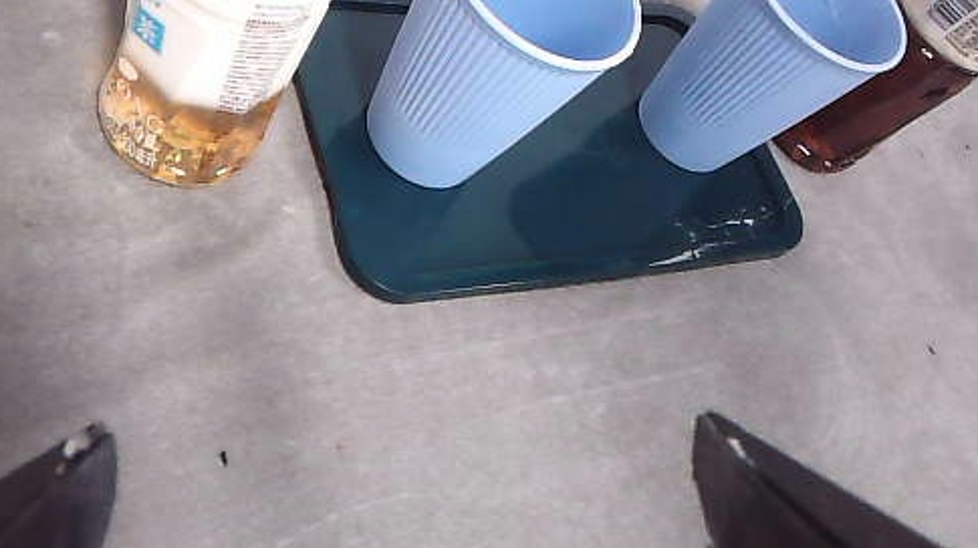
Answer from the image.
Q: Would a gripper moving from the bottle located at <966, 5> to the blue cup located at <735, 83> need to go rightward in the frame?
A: no
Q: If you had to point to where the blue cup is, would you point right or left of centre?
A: right
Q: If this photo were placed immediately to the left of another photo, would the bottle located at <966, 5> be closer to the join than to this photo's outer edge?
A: yes
